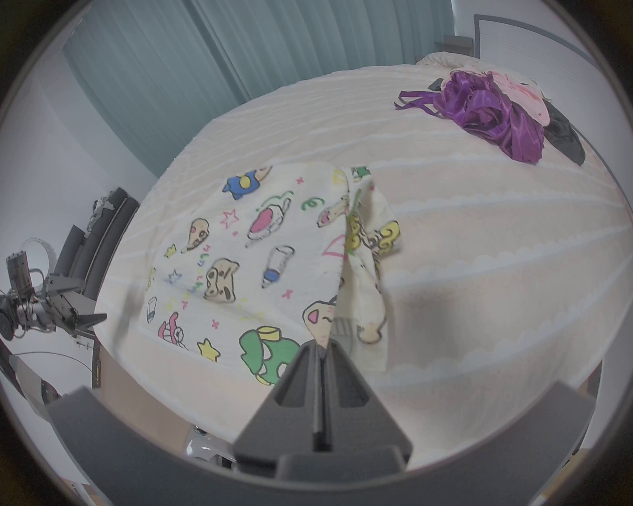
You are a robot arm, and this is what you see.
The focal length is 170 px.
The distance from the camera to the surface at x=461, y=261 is 0.12 m.
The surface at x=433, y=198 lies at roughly 0.16 m from the camera.
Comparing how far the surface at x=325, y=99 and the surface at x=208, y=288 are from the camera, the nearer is the surface at x=208, y=288.
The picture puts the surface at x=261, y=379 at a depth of 0.10 m.
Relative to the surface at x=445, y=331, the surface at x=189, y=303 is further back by 0.03 m.
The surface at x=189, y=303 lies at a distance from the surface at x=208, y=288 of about 0.02 m.
